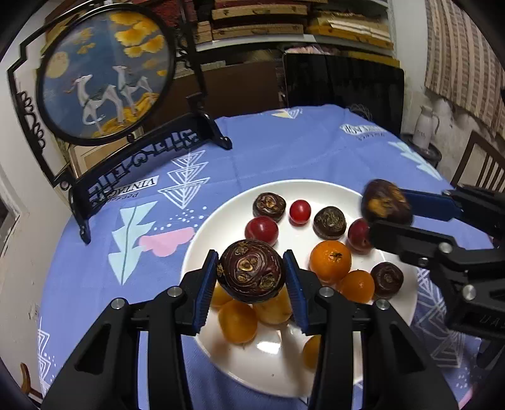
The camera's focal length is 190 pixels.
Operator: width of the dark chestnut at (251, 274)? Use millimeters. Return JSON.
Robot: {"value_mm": 40}
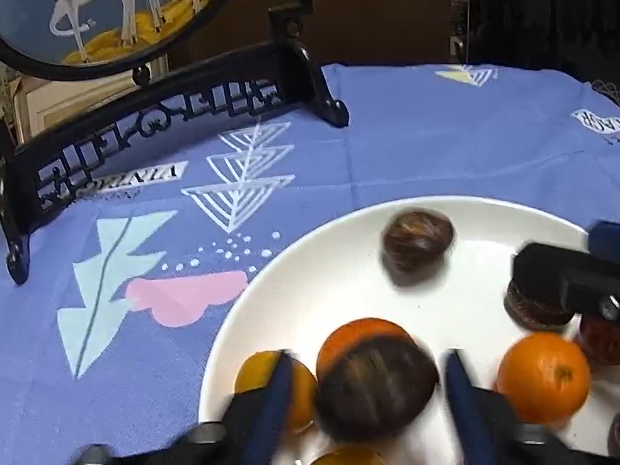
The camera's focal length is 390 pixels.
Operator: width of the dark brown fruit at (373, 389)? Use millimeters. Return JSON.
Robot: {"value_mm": 38}
